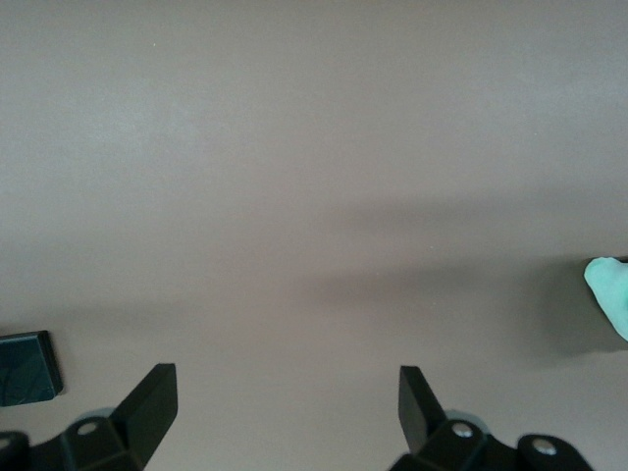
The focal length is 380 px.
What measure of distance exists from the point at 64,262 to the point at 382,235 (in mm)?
369

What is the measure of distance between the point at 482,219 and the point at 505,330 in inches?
5.67

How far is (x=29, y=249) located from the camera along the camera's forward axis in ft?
1.419

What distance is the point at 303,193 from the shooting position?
0.425 meters

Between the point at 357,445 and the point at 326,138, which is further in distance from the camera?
the point at 357,445

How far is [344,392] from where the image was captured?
1.564 feet

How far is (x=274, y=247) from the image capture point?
0.437 metres

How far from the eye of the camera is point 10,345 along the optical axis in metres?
0.441

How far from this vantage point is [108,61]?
393 millimetres

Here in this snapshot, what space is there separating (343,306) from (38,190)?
0.369m

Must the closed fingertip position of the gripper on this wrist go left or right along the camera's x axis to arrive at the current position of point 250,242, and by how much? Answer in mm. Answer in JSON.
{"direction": "left", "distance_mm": 64}

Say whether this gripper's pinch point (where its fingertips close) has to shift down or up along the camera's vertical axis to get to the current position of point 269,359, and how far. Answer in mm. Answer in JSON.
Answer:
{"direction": "down", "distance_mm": 91}

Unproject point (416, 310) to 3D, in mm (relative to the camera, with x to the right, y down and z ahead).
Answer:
(120, 88, 456)

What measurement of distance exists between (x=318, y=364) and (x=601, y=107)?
435 millimetres

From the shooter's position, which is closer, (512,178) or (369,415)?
(512,178)

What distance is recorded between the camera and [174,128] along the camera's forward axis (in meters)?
0.408

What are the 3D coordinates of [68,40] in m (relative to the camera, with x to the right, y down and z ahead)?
(-0.257, -0.203, 0.389)

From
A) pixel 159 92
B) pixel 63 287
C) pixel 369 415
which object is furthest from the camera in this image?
pixel 369 415

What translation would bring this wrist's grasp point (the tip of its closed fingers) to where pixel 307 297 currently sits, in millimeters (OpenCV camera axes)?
(0, 12, 286)

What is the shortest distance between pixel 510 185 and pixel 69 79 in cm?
49.3

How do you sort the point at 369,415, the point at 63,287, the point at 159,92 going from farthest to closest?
the point at 369,415 → the point at 63,287 → the point at 159,92

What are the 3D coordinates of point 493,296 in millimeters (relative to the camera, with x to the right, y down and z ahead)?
(212, 72, 454)

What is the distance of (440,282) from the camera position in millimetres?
449

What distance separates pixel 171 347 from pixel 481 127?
1.449 ft

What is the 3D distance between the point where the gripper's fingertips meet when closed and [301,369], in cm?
32.3

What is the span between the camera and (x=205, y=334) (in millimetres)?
457

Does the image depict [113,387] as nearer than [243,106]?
No
